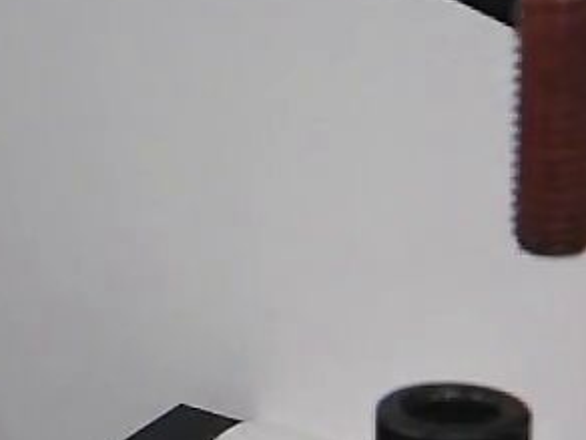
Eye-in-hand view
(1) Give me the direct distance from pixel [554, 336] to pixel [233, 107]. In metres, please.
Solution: Around 0.294 metres.
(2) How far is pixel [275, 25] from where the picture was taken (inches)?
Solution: Around 28.3 inches.
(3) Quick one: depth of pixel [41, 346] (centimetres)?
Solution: Around 94.4 centimetres.
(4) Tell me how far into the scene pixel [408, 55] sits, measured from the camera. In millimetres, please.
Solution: Around 680 millimetres.
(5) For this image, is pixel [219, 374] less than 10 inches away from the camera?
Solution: No.
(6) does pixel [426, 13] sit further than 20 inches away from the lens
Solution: Yes.
